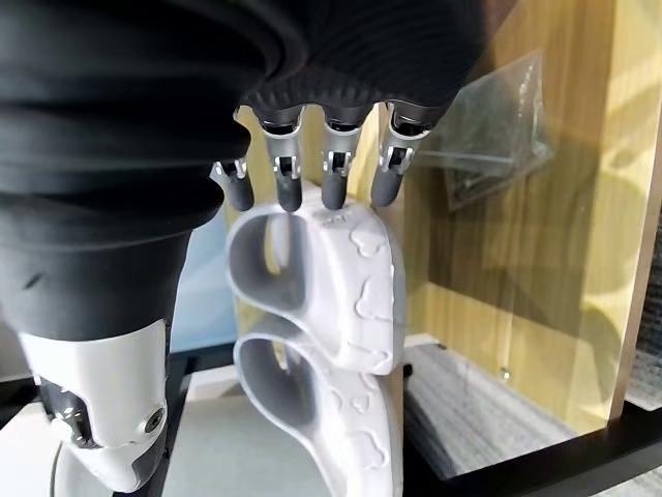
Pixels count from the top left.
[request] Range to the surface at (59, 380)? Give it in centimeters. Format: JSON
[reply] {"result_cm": 6.2}
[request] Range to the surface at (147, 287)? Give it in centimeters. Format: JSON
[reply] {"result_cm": 6.2}
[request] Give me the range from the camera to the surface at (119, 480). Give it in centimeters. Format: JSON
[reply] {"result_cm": 7.9}
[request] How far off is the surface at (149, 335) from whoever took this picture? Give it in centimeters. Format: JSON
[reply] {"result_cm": 6.7}
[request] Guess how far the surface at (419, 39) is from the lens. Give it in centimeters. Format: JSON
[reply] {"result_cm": 5.7}
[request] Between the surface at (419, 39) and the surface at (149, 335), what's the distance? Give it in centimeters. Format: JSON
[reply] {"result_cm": 7.6}
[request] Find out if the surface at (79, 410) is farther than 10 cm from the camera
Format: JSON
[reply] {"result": false}
